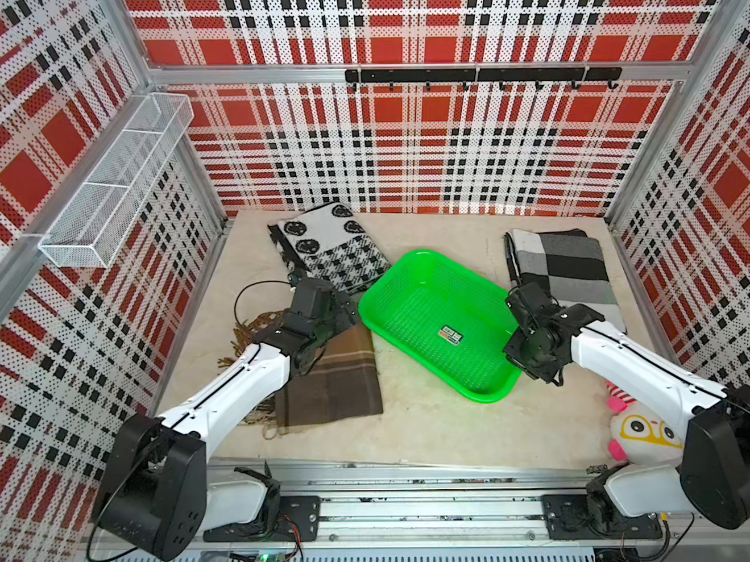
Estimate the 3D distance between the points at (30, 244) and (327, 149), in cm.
66.5
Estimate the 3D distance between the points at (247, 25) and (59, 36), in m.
0.318
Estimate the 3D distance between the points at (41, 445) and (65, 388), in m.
0.088
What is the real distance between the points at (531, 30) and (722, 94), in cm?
41.8
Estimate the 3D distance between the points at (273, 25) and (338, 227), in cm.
50.1
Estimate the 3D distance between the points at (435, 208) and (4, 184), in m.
0.960
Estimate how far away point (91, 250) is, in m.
0.623
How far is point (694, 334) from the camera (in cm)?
94.7
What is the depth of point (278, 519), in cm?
73.8
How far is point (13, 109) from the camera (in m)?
0.615
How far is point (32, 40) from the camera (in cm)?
64.9
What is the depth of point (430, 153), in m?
1.131
